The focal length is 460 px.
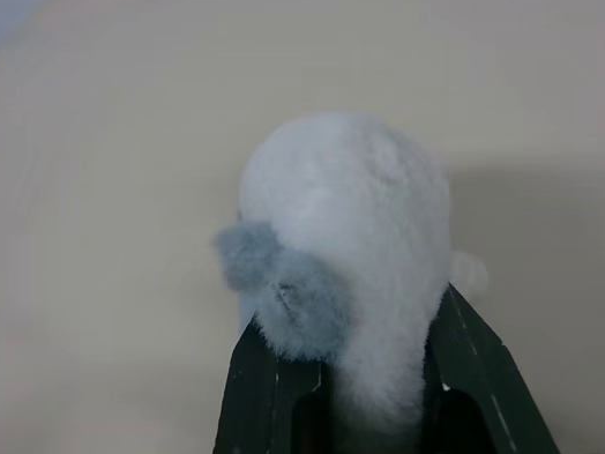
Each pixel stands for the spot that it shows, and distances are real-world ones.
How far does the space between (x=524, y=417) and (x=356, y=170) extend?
4.0 cm

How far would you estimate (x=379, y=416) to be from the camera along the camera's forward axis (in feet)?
0.211

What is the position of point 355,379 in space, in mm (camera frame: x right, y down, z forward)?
(7, 21, 64)

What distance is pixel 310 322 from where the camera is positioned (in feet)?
0.206

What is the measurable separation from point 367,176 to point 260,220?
0.019 m

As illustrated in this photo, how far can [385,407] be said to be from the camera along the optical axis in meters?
0.064

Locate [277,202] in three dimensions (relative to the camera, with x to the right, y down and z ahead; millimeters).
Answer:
(-4, -4, 74)

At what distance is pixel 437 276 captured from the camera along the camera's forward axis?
72 mm

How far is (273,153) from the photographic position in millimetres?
82

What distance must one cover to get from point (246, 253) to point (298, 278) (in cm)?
1.1

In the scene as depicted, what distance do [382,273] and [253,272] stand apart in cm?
1.9

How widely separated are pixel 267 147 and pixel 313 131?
0.011 m

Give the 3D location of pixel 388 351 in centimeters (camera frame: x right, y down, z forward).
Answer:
(1.2, 1.8, 6.5)

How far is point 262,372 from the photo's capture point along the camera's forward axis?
6.3 centimetres

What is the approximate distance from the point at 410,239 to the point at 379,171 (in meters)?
0.012

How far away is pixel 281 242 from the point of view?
6.9 cm

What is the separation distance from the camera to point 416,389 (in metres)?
0.066

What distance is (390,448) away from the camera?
0.065 metres
